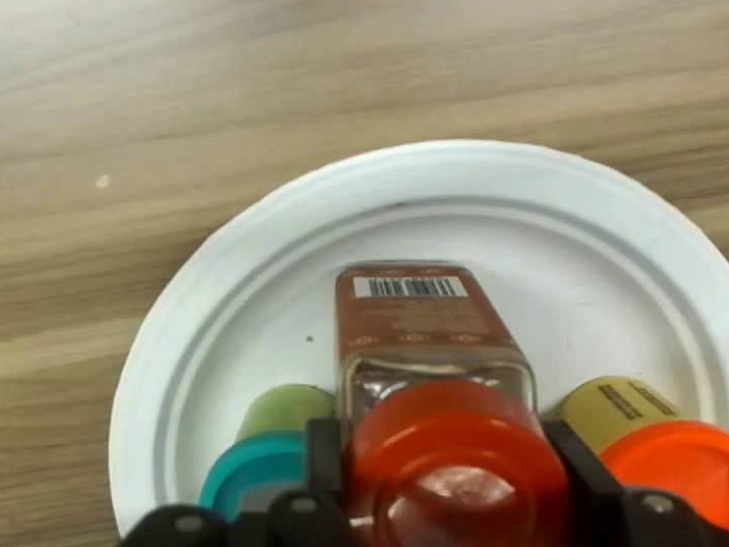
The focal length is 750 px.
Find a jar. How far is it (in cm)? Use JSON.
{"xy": [455, 490], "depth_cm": 13.6}
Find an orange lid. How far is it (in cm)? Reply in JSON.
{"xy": [681, 457], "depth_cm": 20.6}
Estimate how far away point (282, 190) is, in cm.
21.4
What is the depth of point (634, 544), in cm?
11.1
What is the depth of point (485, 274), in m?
0.239
